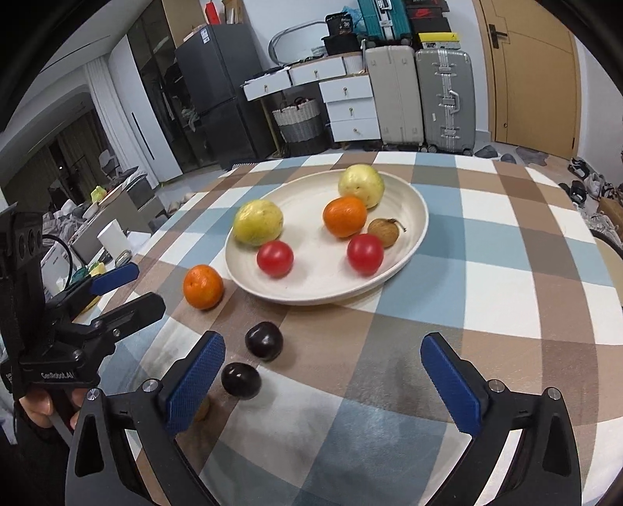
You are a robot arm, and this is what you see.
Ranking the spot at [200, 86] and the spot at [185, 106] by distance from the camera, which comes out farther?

the spot at [185, 106]

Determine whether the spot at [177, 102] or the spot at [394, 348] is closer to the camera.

the spot at [394, 348]

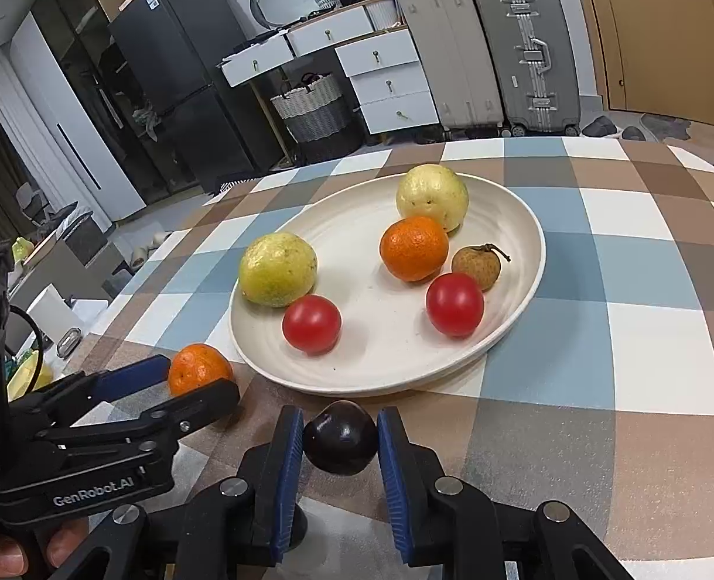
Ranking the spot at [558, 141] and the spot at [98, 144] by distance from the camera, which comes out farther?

the spot at [98, 144]

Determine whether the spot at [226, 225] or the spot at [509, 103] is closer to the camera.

the spot at [226, 225]

